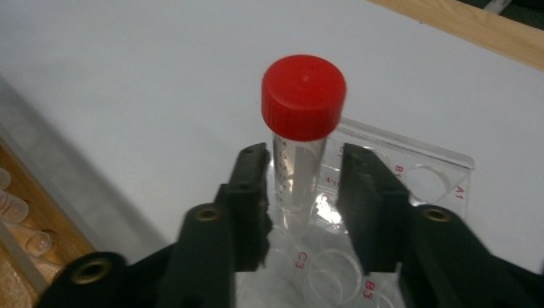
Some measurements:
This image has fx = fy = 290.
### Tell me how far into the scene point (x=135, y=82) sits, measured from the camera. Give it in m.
around 0.254 m

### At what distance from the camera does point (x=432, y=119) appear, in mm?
around 221 mm

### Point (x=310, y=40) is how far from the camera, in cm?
around 27.5 cm

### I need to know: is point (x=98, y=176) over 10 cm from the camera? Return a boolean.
true

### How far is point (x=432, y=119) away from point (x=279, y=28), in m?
around 0.166 m

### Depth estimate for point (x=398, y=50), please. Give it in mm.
around 264 mm

